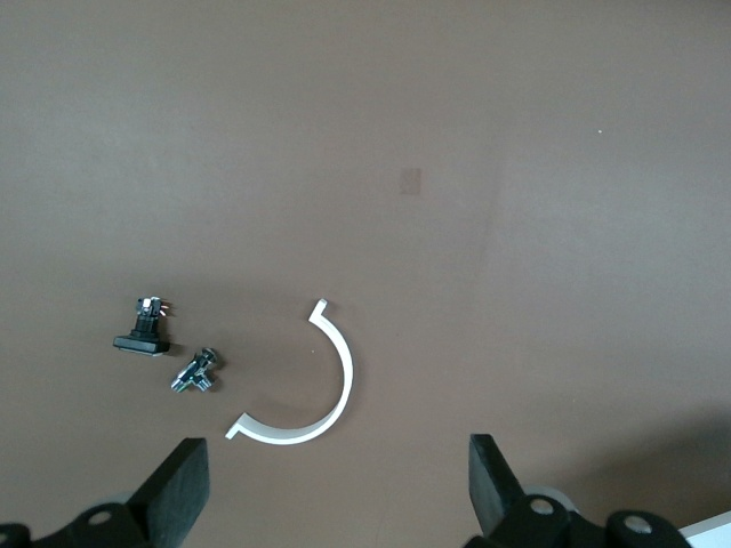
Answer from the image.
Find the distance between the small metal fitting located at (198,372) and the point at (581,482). 465 millimetres.
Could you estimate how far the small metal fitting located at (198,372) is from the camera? 505 millimetres.
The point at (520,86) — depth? 478 millimetres.
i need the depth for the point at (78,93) 495 millimetres.
